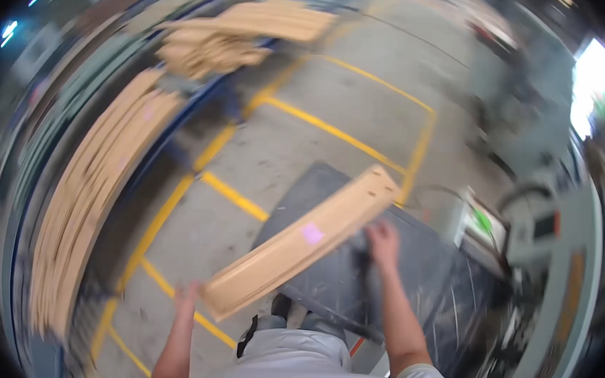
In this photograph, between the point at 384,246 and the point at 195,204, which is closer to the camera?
the point at 384,246

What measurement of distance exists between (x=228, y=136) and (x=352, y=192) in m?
1.285

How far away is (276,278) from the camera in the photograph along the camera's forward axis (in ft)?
1.677

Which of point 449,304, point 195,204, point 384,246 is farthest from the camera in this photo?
point 195,204

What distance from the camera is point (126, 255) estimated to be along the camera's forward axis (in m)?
1.320

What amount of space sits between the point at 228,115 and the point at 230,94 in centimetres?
17.2

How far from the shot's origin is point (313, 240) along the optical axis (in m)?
0.537

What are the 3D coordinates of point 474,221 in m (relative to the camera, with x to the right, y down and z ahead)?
(0.633, 0.121, 0.620)

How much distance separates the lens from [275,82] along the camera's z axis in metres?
1.581

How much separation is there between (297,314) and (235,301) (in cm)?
83.3

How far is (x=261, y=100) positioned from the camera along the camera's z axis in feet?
5.279

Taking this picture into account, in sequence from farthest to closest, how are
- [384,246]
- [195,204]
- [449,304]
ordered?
[195,204], [449,304], [384,246]

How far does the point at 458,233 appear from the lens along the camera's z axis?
1.994 feet

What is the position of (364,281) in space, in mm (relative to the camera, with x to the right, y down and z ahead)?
(177, 266, 574)

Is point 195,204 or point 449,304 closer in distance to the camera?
point 449,304

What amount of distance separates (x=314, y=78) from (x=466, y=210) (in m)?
1.411

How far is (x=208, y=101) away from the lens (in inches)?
56.42

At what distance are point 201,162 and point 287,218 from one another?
3.908 feet

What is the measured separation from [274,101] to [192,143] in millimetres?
723

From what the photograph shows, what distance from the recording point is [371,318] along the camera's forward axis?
20.65 inches

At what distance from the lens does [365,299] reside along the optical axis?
551 mm

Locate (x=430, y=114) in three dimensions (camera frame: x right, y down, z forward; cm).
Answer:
(102.6, -59.9, 147.5)

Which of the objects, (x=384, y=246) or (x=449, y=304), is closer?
(x=384, y=246)
